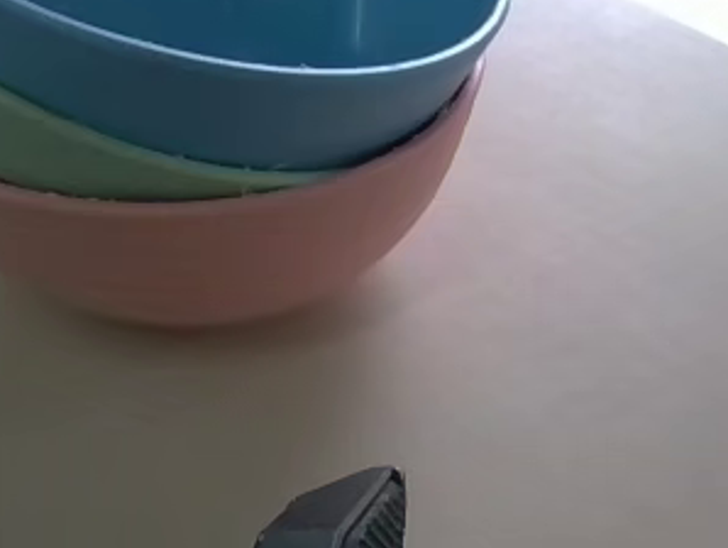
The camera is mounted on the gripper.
Question: How do pixel (103,101) and pixel (663,155) compare, which is closer to the camera?
Answer: pixel (103,101)

Question: How do pixel (572,299) and pixel (189,121) compare, which is closer to the camera?
Answer: pixel (189,121)

Question: How do pixel (357,94) and pixel (563,434) compare, which is closer to the camera?
Answer: pixel (357,94)

Question: depth of pixel (291,77)
Answer in cm.
Answer: 16.3

